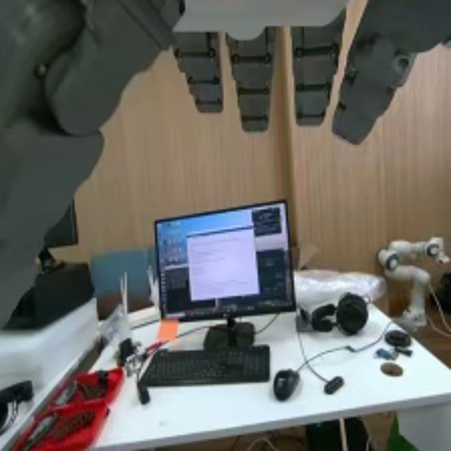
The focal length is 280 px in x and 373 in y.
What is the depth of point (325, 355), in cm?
92.6
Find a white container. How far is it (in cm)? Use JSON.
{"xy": [39, 357], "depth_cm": 98.3}
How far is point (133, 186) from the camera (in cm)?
265.2
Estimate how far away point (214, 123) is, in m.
2.613
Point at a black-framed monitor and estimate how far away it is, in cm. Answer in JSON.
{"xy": [232, 264], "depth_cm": 107.8}
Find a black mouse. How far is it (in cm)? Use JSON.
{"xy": [284, 381], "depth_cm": 79.2}
